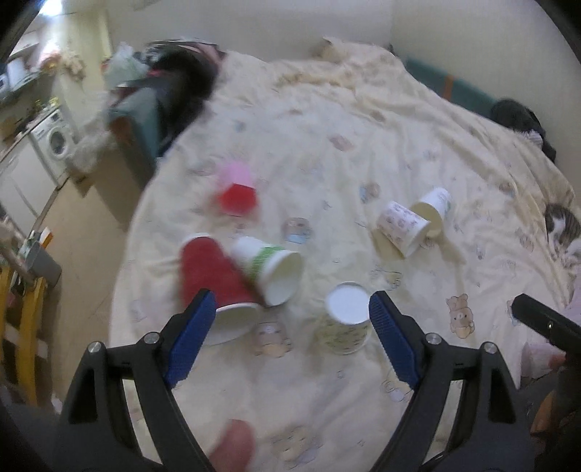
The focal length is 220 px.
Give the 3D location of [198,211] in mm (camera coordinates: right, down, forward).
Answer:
(-158, -37, 357)

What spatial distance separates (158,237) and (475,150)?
2.711 ft

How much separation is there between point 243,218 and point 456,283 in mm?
373

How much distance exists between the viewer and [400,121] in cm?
58.3

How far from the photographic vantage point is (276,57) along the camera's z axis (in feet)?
3.88

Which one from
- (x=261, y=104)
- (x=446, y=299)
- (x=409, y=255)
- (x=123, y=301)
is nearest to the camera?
(x=123, y=301)

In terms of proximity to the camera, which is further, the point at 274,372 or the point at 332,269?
the point at 332,269

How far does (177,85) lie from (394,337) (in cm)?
86.0

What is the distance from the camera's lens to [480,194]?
395 millimetres

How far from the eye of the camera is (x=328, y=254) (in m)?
0.33

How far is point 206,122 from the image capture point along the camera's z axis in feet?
1.77

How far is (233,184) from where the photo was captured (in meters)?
0.33

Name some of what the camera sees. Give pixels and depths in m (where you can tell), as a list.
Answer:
- red ribbed cup [212, 279]: 0.223 m
- green-striped white cup [270, 268]: 0.237 m
- cream cartoon-print bedspread [326, 153]: 0.481 m
- yellow-patterned cup [346, 320]: 0.201 m
- pink cup [236, 192]: 0.341 m
- tabby cat [560, 226]

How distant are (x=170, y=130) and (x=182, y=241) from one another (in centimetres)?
39.8

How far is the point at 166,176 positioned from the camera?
0.38 metres

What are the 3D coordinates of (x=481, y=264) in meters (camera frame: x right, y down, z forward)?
(0.344, 0.056, 0.295)

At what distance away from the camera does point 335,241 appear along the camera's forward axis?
0.34 metres

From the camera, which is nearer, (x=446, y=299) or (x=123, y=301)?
(x=123, y=301)
